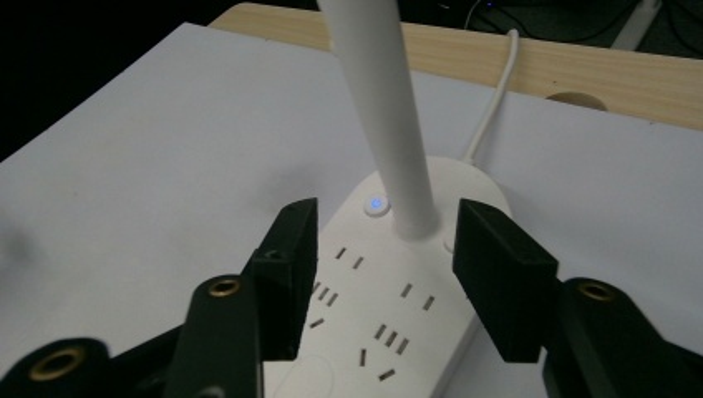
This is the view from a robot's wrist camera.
<question>Point x=521, y=53 vs point x=448, y=279: is the first one farther from the camera?</question>
<answer>Yes.</answer>
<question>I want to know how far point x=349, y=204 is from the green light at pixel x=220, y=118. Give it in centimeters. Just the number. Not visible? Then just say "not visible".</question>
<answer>not visible</answer>
<question>Now determine: the small blue light or point x=204, y=189, which is farther from the camera? Not visible? Then just say "not visible".</question>
<answer>point x=204, y=189</answer>
<question>Which lies at a shorter distance from the camera: point x=569, y=186 or point x=415, y=193?</question>
<answer>point x=415, y=193</answer>
